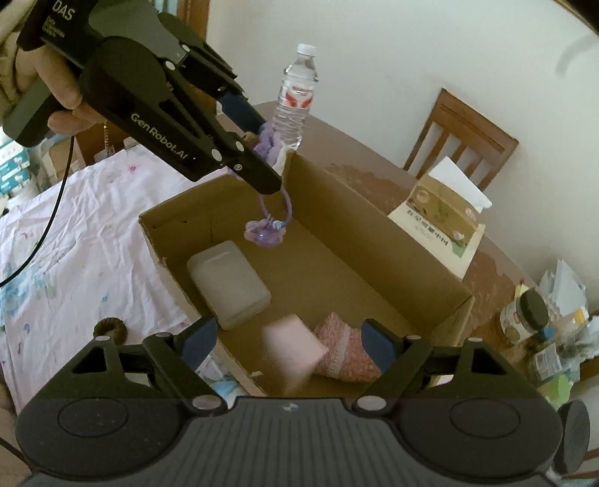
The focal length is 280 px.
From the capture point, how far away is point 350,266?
1.237 ft

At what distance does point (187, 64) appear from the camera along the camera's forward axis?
0.142 meters

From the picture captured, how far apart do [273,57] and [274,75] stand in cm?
11.9

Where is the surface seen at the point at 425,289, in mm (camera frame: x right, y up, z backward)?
(159, -38, -301)

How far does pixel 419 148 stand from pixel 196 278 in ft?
3.736

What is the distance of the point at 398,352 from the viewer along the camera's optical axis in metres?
0.099

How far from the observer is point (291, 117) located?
1.517ft

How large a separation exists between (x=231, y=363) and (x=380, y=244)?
0.219 m

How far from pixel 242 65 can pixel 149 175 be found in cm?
158.4

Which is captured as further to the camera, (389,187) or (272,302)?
(389,187)

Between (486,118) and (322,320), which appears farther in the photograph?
(486,118)

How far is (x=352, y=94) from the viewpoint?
3.892ft

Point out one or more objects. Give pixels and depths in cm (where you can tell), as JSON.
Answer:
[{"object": "pale pink box", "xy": [294, 347]}, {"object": "white container", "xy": [228, 283], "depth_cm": 29.1}]

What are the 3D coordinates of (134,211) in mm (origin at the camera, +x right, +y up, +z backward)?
(-234, 69, -370)

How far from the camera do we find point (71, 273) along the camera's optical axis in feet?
0.951

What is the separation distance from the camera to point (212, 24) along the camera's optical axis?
1444 mm

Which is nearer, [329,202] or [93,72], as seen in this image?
[93,72]

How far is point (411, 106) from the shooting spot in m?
1.024
